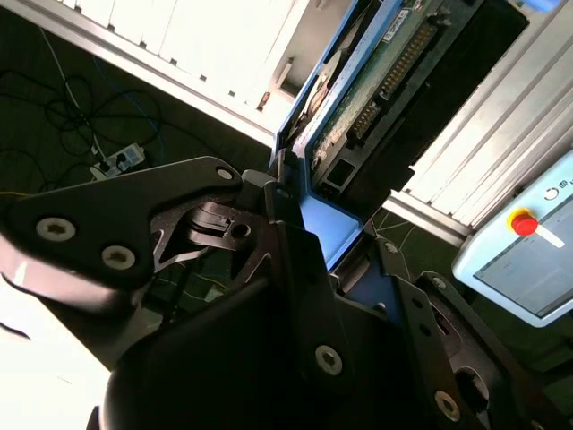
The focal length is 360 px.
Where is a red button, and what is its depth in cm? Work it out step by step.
Position in the image: (524, 224)
Opposite edges: (516, 216), (533, 233)
Size in pixels = √((533 − 516)² + (233 − 216)²) = 24 px
Real size ≈ 3.0 cm
Depth = focal length × real size / size in pixels = 360 × 3.0 / 24 = 45.0 cm
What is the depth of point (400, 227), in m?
1.538
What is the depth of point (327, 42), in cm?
40.8
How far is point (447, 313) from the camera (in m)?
0.112
